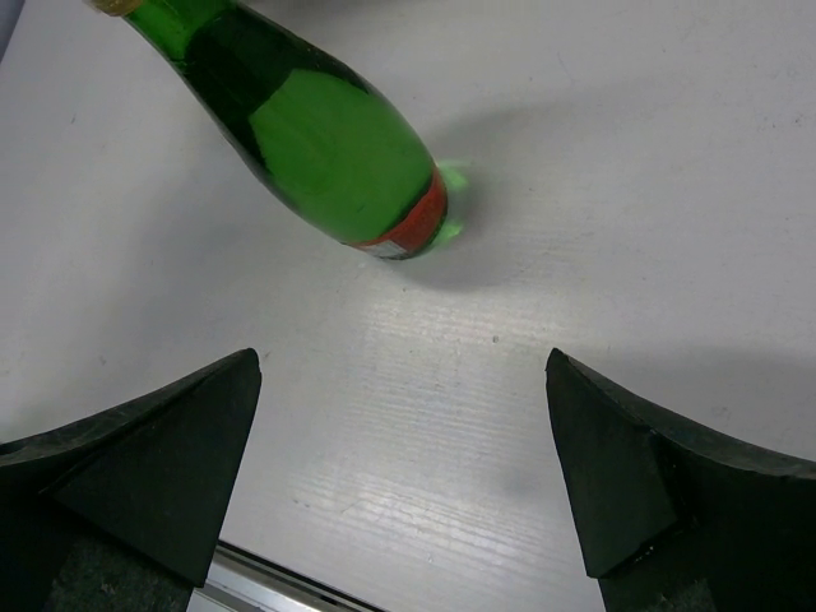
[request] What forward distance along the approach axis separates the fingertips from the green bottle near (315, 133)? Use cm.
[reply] 8cm
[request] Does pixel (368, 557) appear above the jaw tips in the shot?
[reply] no
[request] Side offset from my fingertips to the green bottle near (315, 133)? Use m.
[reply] 0.03m to the left
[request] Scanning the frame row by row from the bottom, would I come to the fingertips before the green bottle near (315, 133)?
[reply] yes
